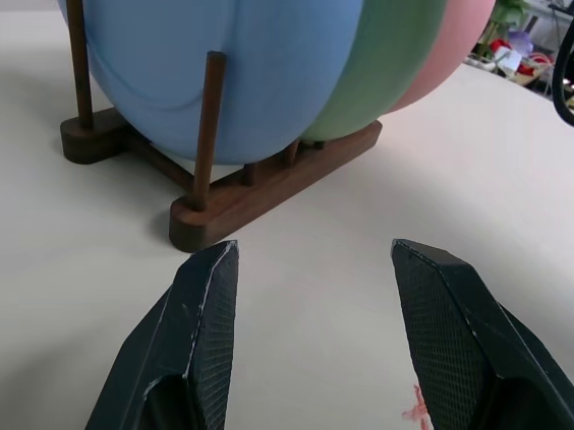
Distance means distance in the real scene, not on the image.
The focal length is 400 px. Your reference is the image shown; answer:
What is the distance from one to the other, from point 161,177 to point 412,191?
0.178 meters

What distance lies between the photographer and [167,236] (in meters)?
0.206

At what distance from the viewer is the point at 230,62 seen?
0.155 metres

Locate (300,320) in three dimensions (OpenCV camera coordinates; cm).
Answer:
(0.6, 4.8, 18.2)

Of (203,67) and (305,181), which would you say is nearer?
(203,67)

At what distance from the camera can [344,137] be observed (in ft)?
0.988

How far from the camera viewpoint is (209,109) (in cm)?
16.2

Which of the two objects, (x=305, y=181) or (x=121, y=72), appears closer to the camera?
(x=121, y=72)

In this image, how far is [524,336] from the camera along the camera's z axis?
6.5 centimetres

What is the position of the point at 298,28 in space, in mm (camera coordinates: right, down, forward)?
(4, -67, 145)

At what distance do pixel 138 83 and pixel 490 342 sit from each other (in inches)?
7.34

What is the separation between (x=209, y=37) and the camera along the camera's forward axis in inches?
6.08

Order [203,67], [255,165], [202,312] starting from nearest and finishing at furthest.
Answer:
[202,312]
[203,67]
[255,165]

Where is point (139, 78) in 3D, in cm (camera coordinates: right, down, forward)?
(-7.0, -6.6, 19.1)

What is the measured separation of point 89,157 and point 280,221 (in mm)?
118

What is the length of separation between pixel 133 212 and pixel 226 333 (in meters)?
0.150

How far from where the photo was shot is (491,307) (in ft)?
0.227

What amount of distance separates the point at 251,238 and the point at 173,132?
2.70 inches

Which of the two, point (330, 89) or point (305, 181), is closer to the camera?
point (330, 89)

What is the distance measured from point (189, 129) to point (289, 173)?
0.252 ft

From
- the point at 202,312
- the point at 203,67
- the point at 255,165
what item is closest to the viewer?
the point at 202,312

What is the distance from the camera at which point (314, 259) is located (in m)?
0.218

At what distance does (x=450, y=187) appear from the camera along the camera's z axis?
31.5 centimetres
